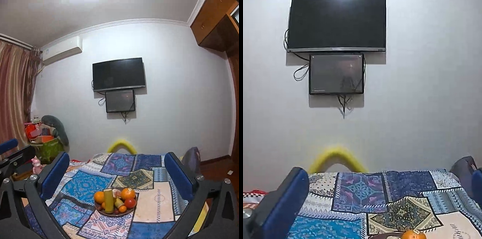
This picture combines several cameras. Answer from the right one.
(1) What's the actual width across the smaller screen at x=336, y=74? I need it in metres.
Solution: 0.40 m.
